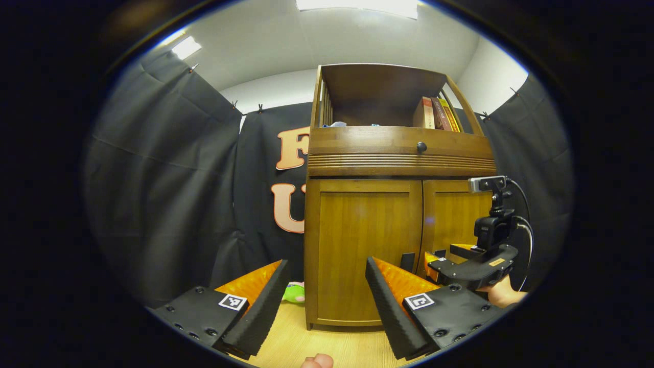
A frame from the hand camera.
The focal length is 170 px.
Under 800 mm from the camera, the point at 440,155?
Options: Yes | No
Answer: Yes
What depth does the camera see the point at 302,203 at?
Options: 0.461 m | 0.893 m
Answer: 0.893 m
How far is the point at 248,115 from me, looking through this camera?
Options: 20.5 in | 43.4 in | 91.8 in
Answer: 43.4 in
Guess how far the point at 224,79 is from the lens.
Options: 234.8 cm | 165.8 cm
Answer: 165.8 cm
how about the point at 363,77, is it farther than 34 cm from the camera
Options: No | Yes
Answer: Yes
